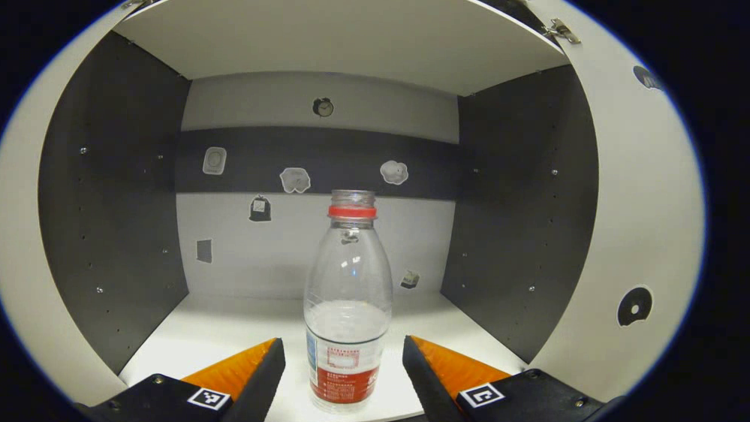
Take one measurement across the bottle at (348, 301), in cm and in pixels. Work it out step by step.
True size ≈ 5.5 cm
Opposite edges: (304, 301), (391, 301)
Apparent size = 391 - 304 = 87 px
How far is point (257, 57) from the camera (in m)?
0.250
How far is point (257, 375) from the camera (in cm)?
9.3
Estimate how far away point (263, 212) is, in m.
0.353
